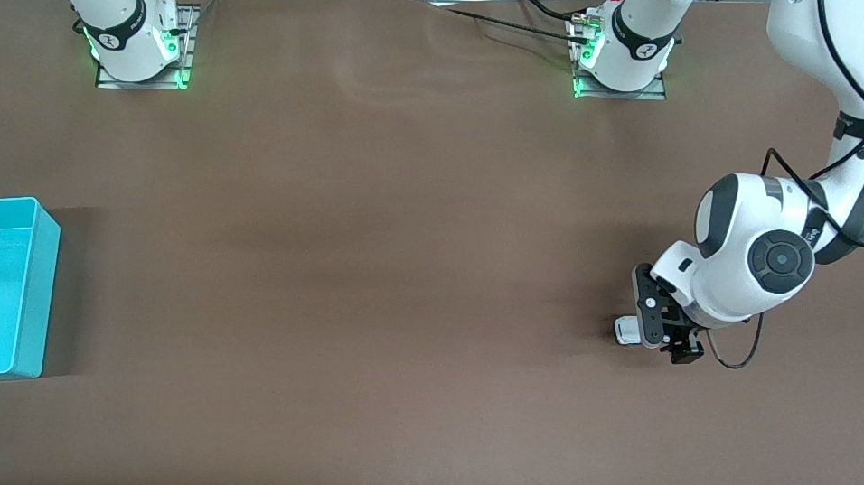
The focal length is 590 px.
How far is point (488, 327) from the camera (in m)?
1.08
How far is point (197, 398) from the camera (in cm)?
103.8
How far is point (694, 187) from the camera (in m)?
1.17
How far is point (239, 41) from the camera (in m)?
1.28
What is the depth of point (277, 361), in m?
1.06
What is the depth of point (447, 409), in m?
1.03
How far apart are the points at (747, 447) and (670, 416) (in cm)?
13.8
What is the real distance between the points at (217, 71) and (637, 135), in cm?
88.9
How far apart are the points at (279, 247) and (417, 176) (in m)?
0.31
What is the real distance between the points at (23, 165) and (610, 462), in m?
1.25
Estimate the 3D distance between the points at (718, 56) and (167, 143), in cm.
118.4
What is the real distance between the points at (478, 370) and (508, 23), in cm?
77.7
